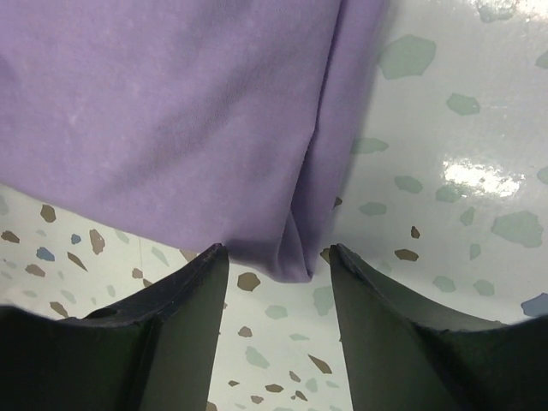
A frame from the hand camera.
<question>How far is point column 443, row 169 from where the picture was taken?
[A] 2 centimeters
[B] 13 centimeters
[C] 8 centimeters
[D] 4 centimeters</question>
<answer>[B] 13 centimeters</answer>
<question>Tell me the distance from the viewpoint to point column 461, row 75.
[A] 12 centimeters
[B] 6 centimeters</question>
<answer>[A] 12 centimeters</answer>
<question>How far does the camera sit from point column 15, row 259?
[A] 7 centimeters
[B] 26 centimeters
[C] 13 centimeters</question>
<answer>[B] 26 centimeters</answer>
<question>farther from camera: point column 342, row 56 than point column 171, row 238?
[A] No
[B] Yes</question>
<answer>[A] No</answer>
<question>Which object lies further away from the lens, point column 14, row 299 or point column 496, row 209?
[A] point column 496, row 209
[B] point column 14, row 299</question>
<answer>[B] point column 14, row 299</answer>
